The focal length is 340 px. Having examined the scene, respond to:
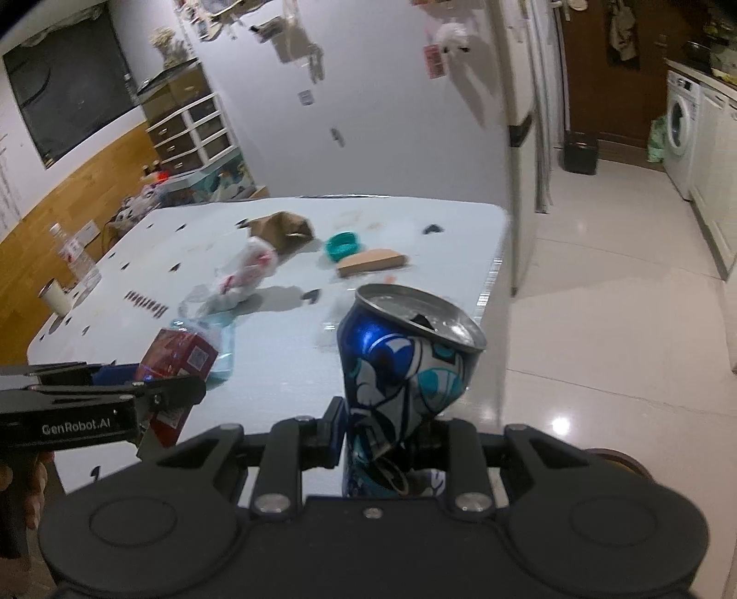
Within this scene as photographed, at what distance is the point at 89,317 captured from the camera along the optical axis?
0.627m

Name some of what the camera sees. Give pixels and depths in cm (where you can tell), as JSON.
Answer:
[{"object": "plastic bottle", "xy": [76, 254]}, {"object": "cup", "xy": [55, 297]}, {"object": "crushed blue drink can", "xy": [406, 383], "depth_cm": 9.6}]

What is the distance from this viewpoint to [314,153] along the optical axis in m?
1.204

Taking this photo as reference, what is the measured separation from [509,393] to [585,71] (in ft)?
8.402

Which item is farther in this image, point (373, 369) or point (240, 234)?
point (240, 234)

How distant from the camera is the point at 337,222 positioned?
557 mm

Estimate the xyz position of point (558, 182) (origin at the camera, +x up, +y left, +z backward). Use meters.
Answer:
(0.879, -1.164, -1.844)

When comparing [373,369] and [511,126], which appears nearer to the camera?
[373,369]

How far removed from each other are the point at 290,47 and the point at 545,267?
1.356 meters

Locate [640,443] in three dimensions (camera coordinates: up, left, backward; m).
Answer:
(-0.386, -0.829, -0.788)

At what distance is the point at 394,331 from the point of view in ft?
0.324

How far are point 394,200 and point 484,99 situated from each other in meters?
0.541

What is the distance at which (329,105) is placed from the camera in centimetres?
101.0

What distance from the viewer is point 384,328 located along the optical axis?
0.100 m

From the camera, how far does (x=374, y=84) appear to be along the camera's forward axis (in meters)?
0.882

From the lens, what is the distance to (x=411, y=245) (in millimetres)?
458

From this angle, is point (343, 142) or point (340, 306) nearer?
point (340, 306)

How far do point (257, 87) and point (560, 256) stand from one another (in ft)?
4.902
